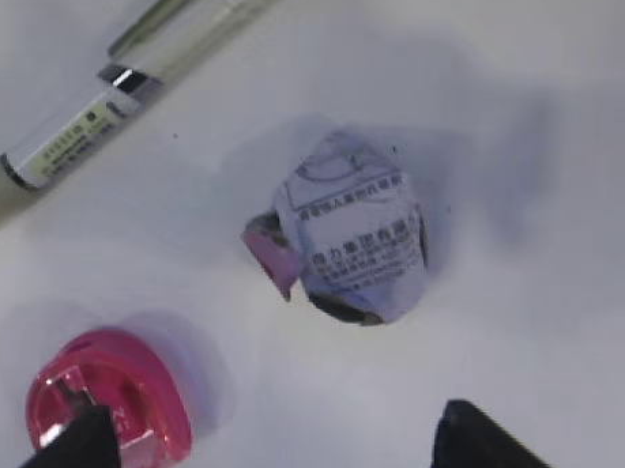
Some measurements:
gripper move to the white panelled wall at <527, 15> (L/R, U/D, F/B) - Can't see any white panelled wall
